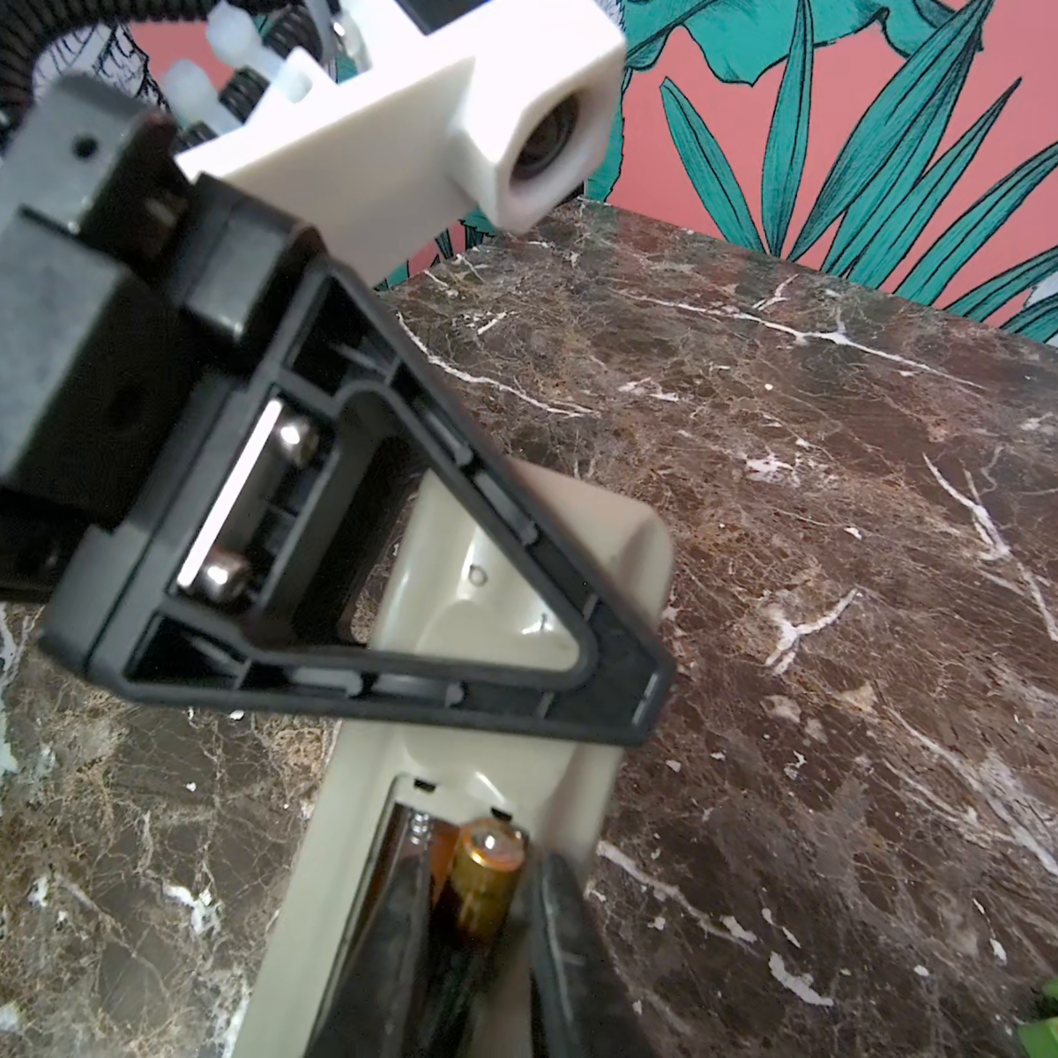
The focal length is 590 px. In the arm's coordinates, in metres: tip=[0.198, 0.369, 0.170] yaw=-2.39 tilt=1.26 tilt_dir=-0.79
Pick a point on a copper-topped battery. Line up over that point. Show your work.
Copper-topped battery: pixel (485, 861)
Going straight down, the gripper lands at: (469, 888)
Gap right in the picture ≈ 0.004 m
Gap up in the picture ≈ 0.001 m
Picture right, in the arm's axes = (cos(yaw), sin(yaw)) = (cos(-2.39), sin(-2.39)) = (-0.731, -0.683)
Picture up, in the arm's axes = (-sin(yaw), cos(yaw)) = (0.683, -0.731)
Move = gap right * picture right + gap up * picture up = 0.004 * (-0.731, -0.683) + 0.001 * (0.683, -0.731) = (-0.002, -0.003) m
Goal = tip + move = (0.198, 0.369) + (-0.002, -0.003) = (0.196, 0.366) m
Length of the move = sqrt((-0.002)^2 + (-0.003)^2) = 0.004 m
Lined up to begin with (within 0.02 m)? 0.004 < 0.02, so yes
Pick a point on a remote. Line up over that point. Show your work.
Remote: pixel (604, 546)
Going straight down, the gripper lands at: (469, 888)
Gap right in the picture ≈ 0.026 m
Gap up in the picture ≈ 0.041 m
Picture right, in the arm's axes = (cos(yaw), sin(yaw)) = (cos(-2.39), sin(-2.39)) = (-0.731, -0.683)
Picture up, in the arm's axes = (-sin(yaw), cos(yaw)) = (0.683, -0.731)
Move = gap right * picture right + gap up * picture up = 0.026 * (-0.731, -0.683) + 0.041 * (0.683, -0.731) = (0.009, -0.048) m
Goal = tip + move = (0.198, 0.369) + (0.009, -0.048) = (0.207, 0.321) m
Length of the move = sqrt(0.009^2 + (-0.048)^2) = 0.049 m
Lined up to begin with (within 0.02 m)? 0.049 >= 0.02, so no
